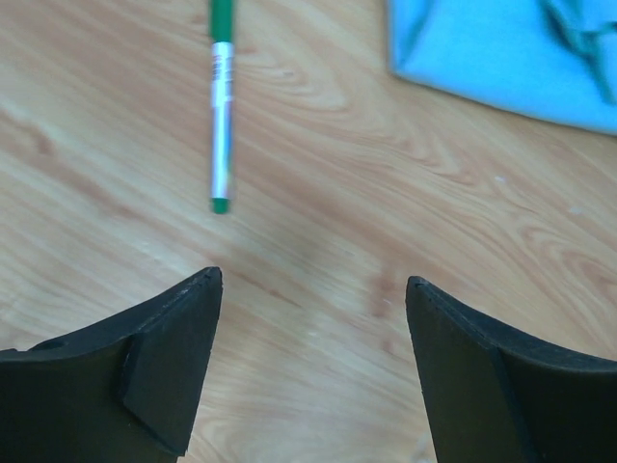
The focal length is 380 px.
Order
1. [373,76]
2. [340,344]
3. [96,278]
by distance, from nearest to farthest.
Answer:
[96,278]
[340,344]
[373,76]

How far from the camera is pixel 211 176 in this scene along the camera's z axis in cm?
21.9

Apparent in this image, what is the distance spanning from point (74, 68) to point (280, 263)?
0.522ft

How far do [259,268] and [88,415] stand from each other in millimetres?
156

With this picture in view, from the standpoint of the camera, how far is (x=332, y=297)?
0.227m

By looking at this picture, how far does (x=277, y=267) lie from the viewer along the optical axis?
22.2cm

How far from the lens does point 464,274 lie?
9.77 inches

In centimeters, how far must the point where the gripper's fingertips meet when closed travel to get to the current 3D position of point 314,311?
8.0

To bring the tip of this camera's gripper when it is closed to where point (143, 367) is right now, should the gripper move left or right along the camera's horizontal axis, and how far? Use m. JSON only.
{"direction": "left", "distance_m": 0.038}

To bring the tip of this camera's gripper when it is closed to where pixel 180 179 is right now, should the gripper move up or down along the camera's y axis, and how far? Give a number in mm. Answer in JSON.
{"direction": "up", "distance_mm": 50}

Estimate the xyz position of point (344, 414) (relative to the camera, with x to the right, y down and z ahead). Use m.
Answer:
(0.018, 0.106, 0.222)

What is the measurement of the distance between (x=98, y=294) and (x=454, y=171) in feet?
0.754

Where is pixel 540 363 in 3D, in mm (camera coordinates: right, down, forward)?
(39, 22, 65)

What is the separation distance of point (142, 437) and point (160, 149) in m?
0.168

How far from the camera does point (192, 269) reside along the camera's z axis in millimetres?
212

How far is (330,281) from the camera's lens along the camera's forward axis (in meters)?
0.228

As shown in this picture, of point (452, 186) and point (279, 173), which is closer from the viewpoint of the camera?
point (279, 173)

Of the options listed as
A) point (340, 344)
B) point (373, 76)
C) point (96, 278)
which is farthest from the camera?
point (373, 76)

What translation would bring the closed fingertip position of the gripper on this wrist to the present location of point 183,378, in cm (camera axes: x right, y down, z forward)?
(-3.8, 2.4, -3.9)

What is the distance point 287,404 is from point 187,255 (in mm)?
103

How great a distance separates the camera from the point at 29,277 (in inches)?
7.64

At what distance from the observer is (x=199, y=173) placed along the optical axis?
0.218 metres

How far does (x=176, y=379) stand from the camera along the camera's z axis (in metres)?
0.105

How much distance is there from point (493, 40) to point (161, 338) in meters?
0.259

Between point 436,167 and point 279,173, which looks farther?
point 436,167

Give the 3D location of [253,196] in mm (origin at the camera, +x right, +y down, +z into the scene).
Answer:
(-36, -23, 223)

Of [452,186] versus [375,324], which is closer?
[375,324]
